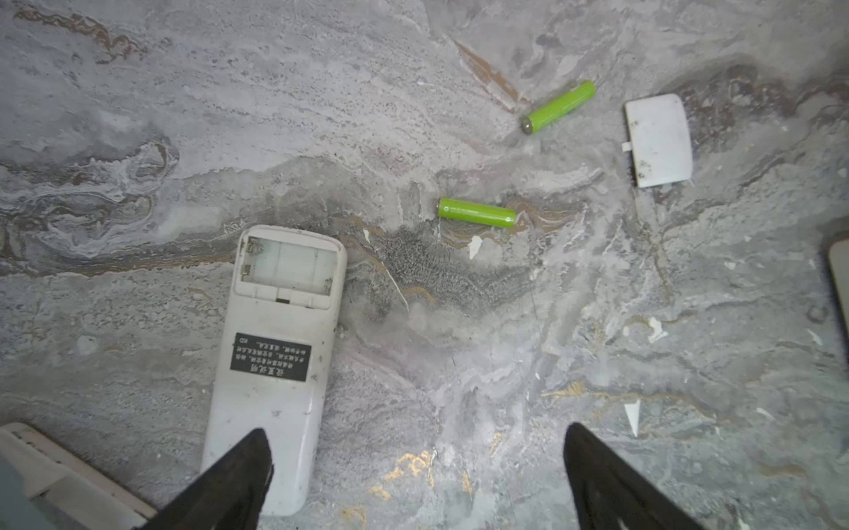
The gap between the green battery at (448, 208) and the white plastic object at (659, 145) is 0.079 m.
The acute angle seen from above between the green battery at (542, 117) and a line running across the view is 29°.
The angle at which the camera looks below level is 84°.
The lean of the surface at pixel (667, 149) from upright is 85°.
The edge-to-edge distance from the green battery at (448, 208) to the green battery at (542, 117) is 0.044 m.
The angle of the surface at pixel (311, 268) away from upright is 86°.
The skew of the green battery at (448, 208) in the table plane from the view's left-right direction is 8°.
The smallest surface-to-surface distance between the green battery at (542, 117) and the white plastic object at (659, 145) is 0.025 m.
